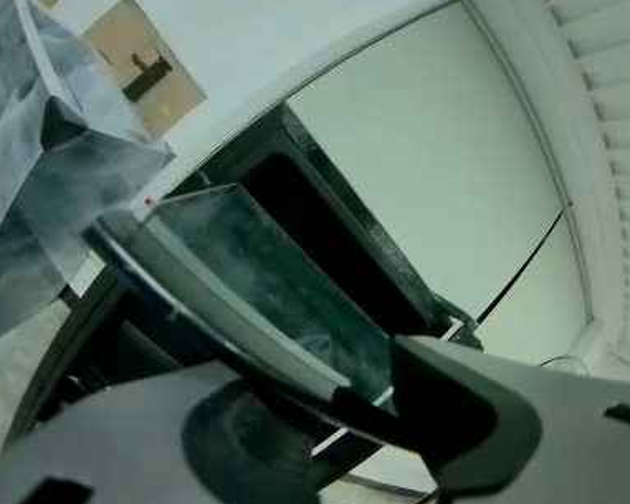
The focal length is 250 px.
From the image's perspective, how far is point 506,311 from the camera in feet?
4.751

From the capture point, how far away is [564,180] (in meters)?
1.240

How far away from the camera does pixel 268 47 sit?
70.8cm

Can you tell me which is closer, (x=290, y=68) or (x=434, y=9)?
(x=290, y=68)

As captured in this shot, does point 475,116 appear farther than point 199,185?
Yes

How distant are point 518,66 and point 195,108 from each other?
1807 mm

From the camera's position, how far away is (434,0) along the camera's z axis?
2.596 ft

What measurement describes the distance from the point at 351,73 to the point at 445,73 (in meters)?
0.547

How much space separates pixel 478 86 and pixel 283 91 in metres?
1.110

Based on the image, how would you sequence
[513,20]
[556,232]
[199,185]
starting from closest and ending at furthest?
[199,185] → [513,20] → [556,232]

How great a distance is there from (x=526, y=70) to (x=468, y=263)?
1306 millimetres

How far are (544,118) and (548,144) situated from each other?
0.645 feet

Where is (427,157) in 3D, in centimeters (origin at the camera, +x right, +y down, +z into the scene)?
(55.6, -46.8, 109.8)

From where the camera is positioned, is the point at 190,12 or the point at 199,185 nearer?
the point at 199,185

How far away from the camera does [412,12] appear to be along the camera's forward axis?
2.689 ft

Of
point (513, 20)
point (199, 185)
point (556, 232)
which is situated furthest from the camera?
point (556, 232)

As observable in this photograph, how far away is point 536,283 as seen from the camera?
1454mm

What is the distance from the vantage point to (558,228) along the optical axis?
138.0 cm

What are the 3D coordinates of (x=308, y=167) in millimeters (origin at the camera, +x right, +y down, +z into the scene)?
(-8, -86, 245)

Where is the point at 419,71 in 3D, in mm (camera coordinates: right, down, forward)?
(503, -905, 978)

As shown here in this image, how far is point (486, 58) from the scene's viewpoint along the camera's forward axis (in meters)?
0.992

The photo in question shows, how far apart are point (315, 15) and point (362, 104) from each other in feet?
1.433

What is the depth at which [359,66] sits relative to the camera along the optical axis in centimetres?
94.5
